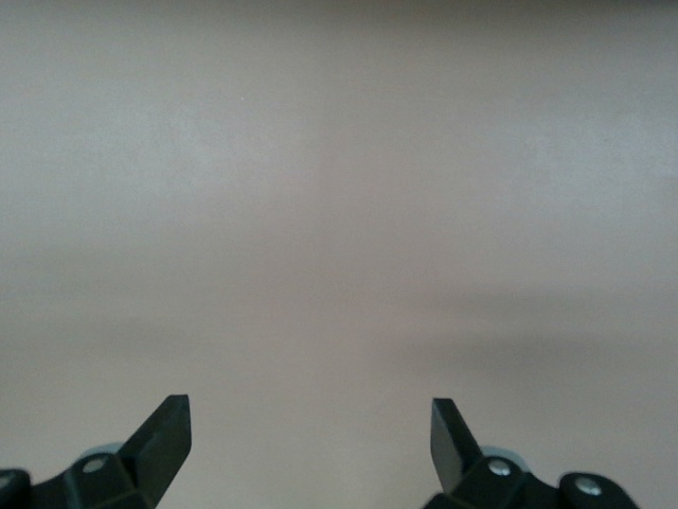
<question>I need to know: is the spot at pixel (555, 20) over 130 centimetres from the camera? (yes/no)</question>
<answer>no</answer>
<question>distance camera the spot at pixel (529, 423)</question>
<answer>~61.3 centimetres</answer>
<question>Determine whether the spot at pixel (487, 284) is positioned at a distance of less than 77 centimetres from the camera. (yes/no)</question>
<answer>yes</answer>
